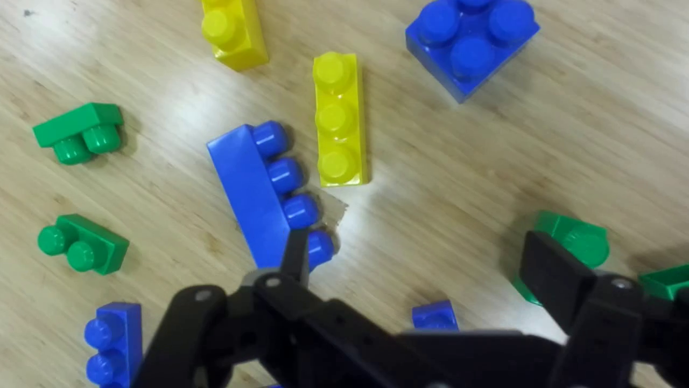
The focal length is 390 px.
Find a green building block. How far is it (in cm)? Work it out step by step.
Pixel: (94, 247)
Edges: (71, 267), (93, 223)
Span in pixels = sqrt((93 - 71)**2 + (267 - 223)**2) = 49 px
Actual span ~ 4.1 cm
Distance from the camera = focal length * actual span / span in pixels = 390 * 4.1 / 49 = 32.6 cm
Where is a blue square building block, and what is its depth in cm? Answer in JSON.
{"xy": [467, 34], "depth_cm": 25.9}
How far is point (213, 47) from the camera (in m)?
0.30
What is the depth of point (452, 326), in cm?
29.0
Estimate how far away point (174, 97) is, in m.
0.34
